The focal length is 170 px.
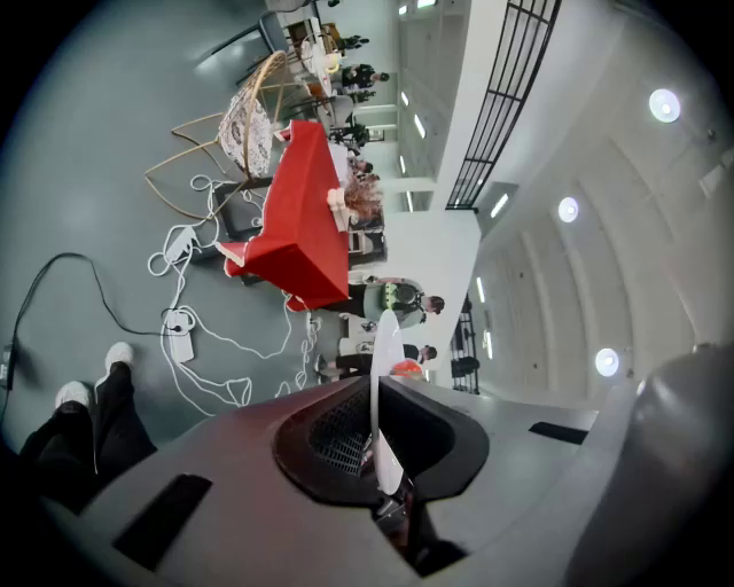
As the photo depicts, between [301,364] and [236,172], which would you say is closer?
[236,172]

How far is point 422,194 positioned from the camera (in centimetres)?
424.1

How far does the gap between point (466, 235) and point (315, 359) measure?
4.187 meters

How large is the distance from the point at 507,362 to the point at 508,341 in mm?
672

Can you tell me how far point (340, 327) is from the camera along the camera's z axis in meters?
3.433

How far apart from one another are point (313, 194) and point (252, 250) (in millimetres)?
312

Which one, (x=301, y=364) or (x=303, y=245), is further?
(x=301, y=364)

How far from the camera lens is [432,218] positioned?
3989 millimetres

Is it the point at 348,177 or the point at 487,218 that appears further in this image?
the point at 487,218

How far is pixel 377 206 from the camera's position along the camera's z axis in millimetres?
753

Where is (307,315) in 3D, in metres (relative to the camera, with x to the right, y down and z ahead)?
(-0.764, 0.290, 2.021)

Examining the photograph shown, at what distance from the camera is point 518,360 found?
381.2 cm

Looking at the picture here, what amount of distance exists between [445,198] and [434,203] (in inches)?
12.10

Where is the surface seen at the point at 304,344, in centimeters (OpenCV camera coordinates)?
(-75.9, 60.1, 186.5)

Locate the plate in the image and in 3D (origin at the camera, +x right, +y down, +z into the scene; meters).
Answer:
(376, 394), at (0.003, 0.064, 0.098)

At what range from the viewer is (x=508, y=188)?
3584 millimetres

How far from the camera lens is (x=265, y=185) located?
70.0 cm

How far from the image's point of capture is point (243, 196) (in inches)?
39.99
